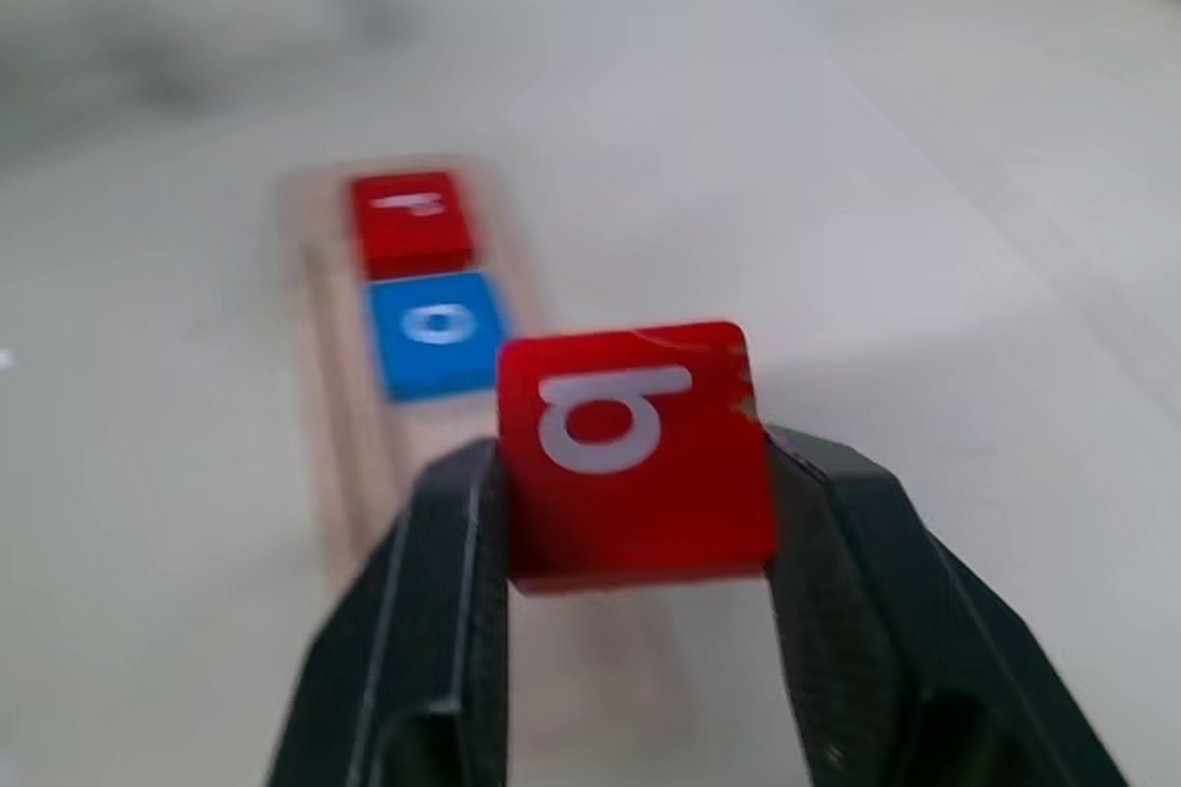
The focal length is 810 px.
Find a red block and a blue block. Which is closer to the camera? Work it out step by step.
Red block: at (631, 432), depth ≈ 10.0 cm
Blue block: at (440, 329), depth ≈ 19.9 cm
Compare the depths: 10.0 < 19.9
Answer: red block
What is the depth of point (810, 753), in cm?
8.0
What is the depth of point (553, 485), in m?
0.10
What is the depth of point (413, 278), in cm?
20.9
